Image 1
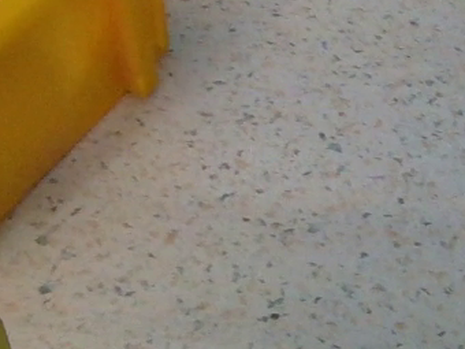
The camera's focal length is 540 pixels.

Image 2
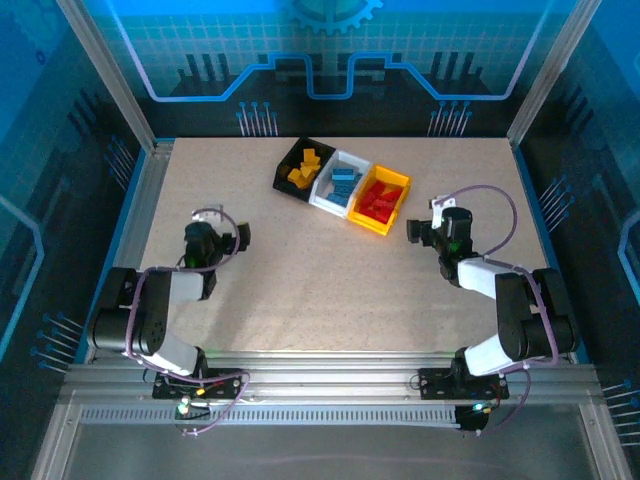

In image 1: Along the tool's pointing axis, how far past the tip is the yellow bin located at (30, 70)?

Around 2.8 inches forward.

